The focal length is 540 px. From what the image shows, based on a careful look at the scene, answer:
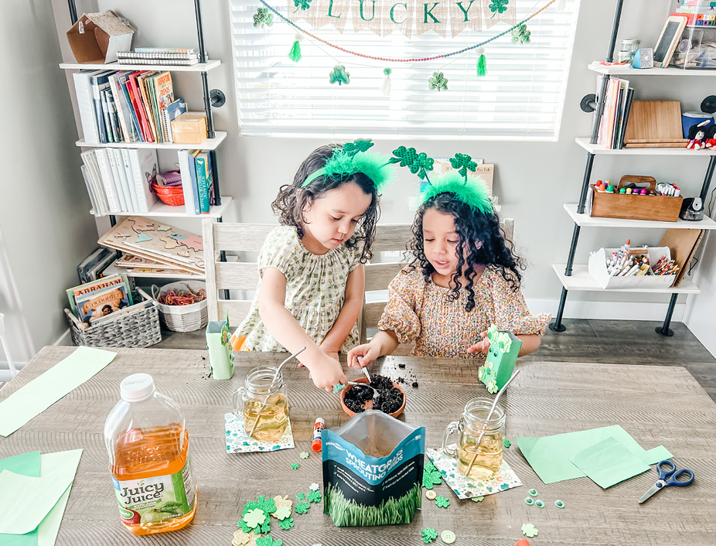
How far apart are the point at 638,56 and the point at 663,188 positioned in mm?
639

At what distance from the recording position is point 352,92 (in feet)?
8.58

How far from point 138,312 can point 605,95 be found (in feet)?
7.74

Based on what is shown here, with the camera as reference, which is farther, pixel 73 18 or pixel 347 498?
pixel 73 18

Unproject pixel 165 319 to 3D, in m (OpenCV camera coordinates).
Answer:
(-0.99, 0.24, 2.78)

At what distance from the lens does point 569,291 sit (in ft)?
9.70

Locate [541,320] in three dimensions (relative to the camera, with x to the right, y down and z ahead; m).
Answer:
(0.48, 0.12, 1.40)

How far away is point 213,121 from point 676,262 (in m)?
2.38

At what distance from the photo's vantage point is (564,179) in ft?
8.86

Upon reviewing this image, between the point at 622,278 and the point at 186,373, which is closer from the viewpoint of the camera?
the point at 186,373

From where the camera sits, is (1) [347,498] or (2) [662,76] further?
(2) [662,76]

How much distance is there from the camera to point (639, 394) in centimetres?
122

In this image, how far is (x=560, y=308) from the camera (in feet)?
9.20

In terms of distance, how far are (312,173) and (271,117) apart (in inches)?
59.1

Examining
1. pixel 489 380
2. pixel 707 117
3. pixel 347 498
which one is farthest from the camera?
pixel 707 117

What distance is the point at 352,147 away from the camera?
1248 millimetres

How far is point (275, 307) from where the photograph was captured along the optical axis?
132 centimetres

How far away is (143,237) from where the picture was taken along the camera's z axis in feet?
8.93

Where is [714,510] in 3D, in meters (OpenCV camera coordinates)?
(0.62, 0.41, 0.93)

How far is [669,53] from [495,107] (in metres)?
0.75

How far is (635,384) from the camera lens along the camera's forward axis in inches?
49.1

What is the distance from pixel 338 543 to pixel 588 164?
7.19 feet

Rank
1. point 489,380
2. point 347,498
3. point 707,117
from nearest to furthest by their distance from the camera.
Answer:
point 347,498 < point 489,380 < point 707,117
